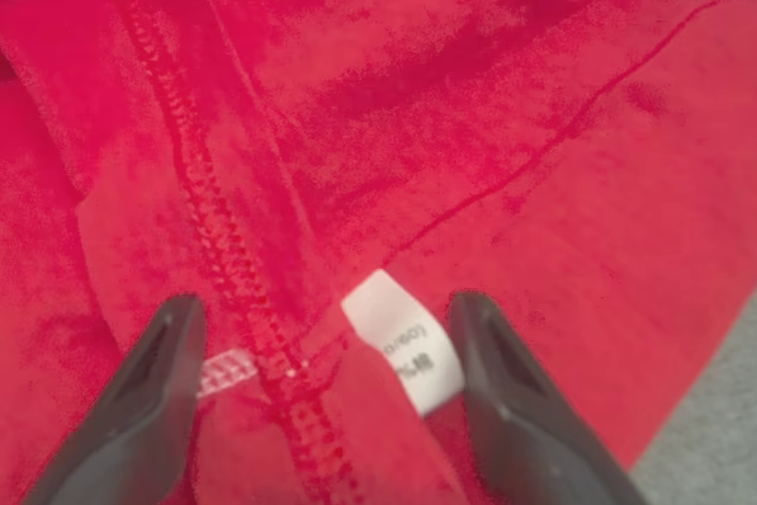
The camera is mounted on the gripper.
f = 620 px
**Tell me the distance between the camera and the small white tag near (396, 325). (Unit: centimetres) No need to be exact.**
11

**For this image, determine the depth of the garment near (249, 39). (Unit: centimetres) No need to be exact.**
13

**the small white tag near (396, 325) how wide
(Unit: centimetres) No need to be exact.**
1

